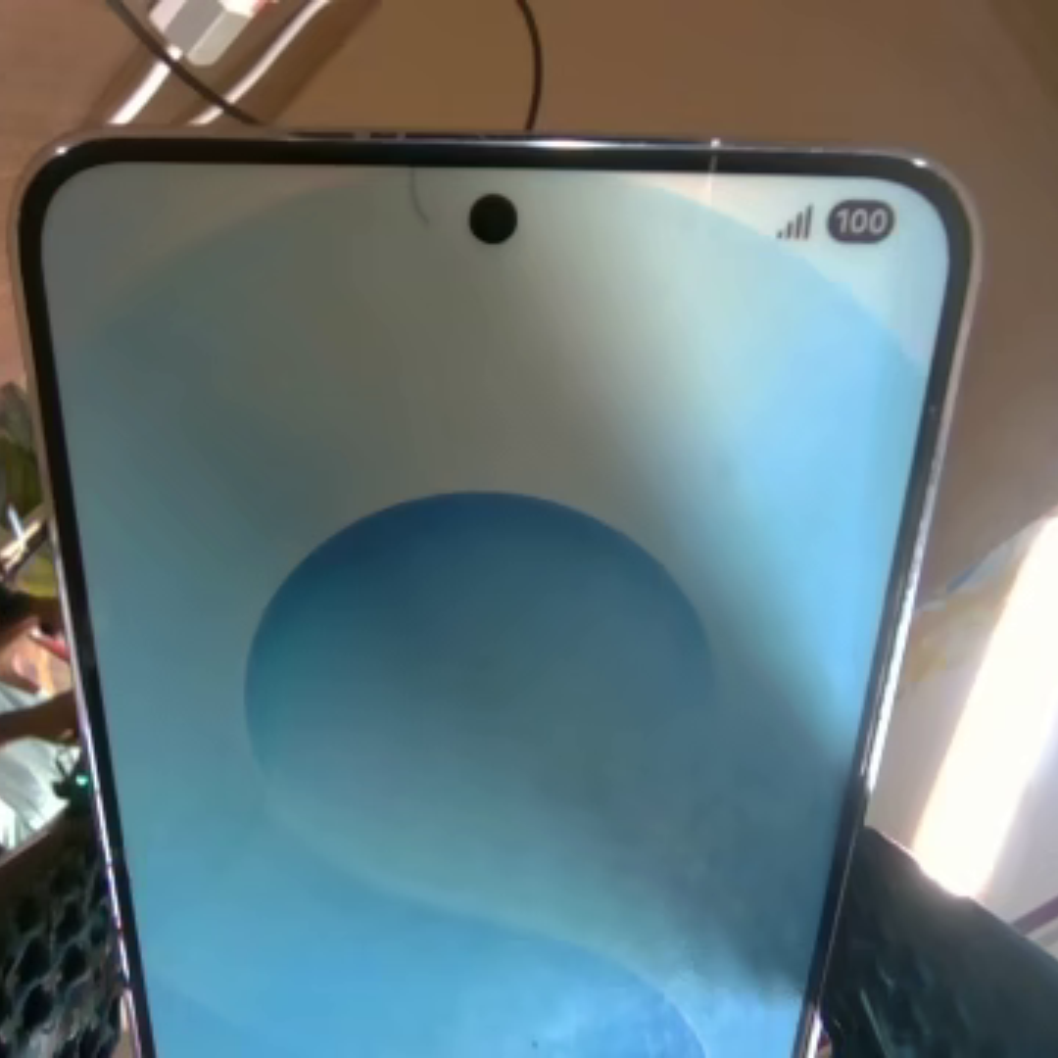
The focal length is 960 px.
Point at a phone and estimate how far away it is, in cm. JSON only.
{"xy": [492, 395], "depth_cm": 7.0}
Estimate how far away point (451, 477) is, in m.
0.073
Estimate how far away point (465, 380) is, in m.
0.070
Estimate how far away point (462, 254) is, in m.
0.067
